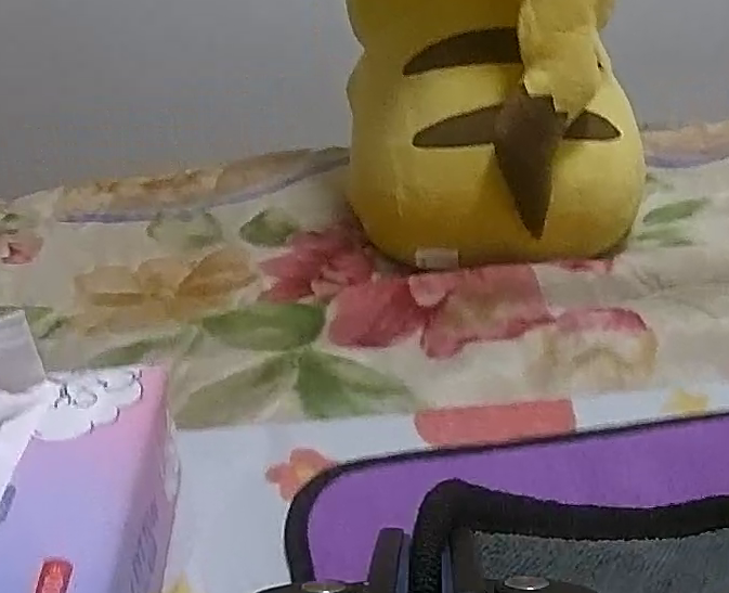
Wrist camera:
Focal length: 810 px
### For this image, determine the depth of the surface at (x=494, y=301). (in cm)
about 52.9 cm

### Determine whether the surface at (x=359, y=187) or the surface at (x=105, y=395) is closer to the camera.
the surface at (x=105, y=395)

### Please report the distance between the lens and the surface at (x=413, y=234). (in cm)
about 57.9 cm

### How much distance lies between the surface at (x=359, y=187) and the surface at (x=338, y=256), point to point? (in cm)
about 5.6 cm

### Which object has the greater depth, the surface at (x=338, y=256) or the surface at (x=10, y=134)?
the surface at (x=10, y=134)

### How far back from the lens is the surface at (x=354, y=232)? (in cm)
about 66.3 cm

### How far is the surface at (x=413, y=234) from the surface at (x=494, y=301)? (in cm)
about 8.6 cm

